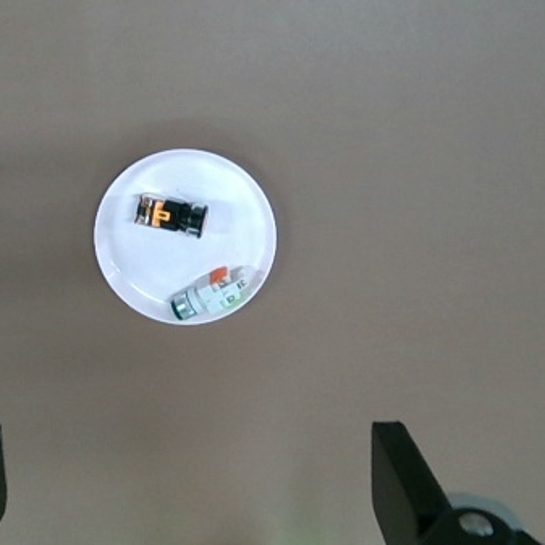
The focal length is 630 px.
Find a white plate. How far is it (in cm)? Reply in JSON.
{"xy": [147, 262], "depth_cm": 65.2}
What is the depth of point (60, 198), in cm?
64.1
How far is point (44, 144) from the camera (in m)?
0.629
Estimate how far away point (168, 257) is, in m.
0.651
